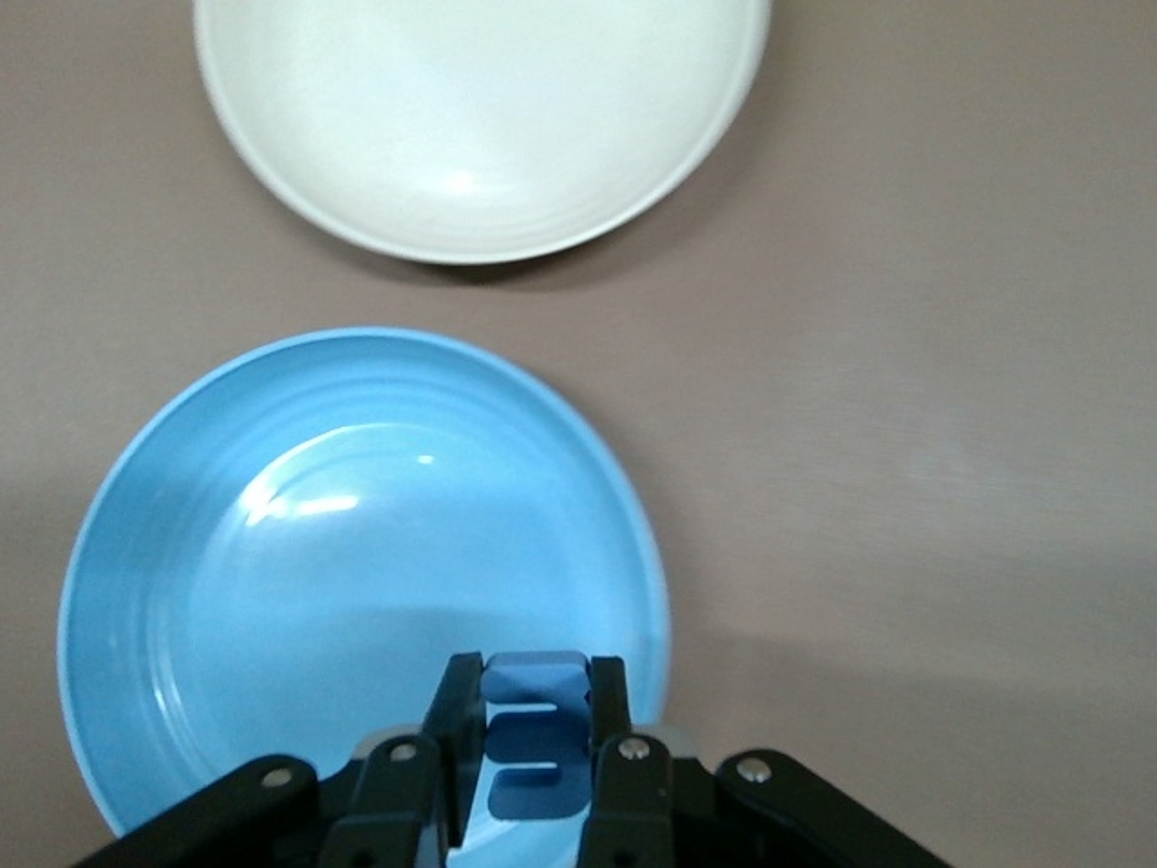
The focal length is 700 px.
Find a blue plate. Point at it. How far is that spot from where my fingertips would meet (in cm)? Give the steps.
Where the fingertips would meet: at (536, 691), depth: about 16.4 cm
Blue plate: at (364, 505), depth: about 25.3 cm
Forward = object depth - fingertip depth = 25.3 - 16.4 = 8.9 cm
Right of the fingertips: about -6.8 cm
Down from the fingertips: about -3.5 cm
Total distance = sqrt(forward^2 + right^2 + down^2) = sqrt(8.9^2 + (-6.8)^2 + (-3.5)^2) = 11.7 cm
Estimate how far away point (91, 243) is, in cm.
27.2
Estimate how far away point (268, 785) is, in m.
0.106
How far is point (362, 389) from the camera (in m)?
0.248
